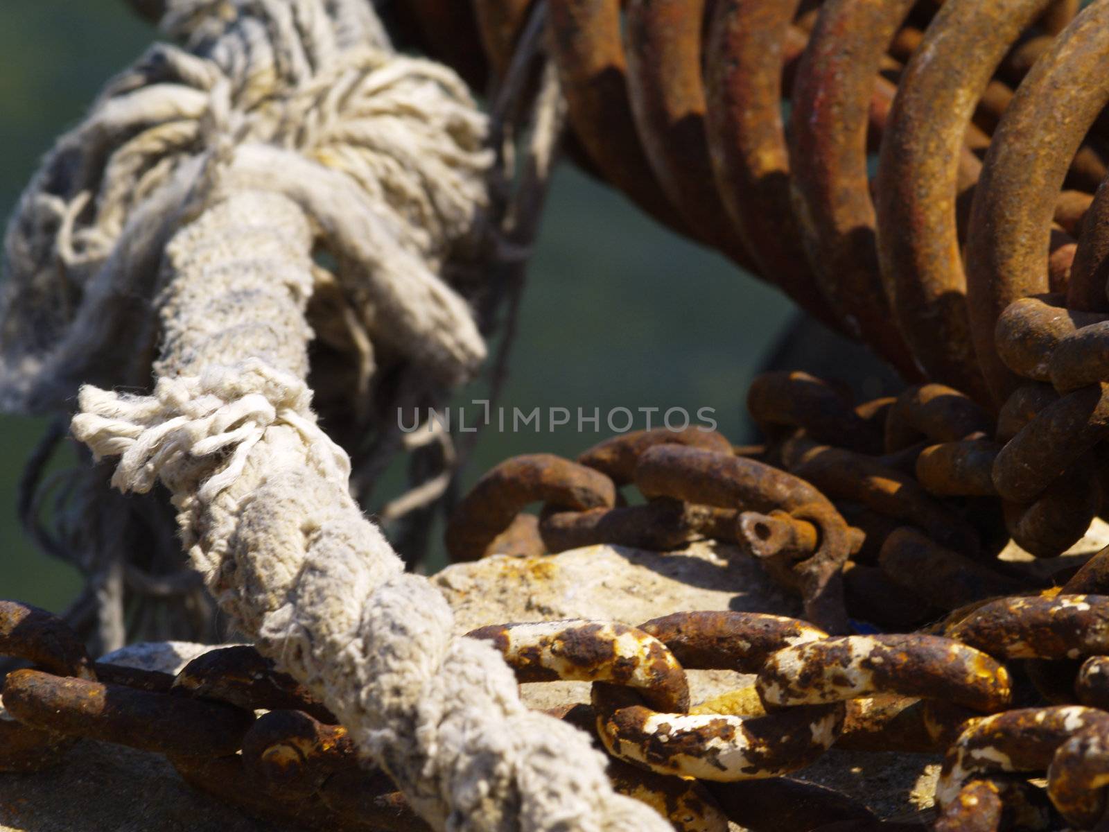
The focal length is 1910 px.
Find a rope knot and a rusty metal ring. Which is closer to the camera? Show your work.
Rope knot: pixel (201, 427), depth ≈ 57.9 cm
Rusty metal ring: pixel (884, 671), depth ≈ 50.7 cm
Comparison: 50.7 < 57.9
Closer to the camera: rusty metal ring
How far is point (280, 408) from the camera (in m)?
0.59
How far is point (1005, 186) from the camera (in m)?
0.63
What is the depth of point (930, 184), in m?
0.67
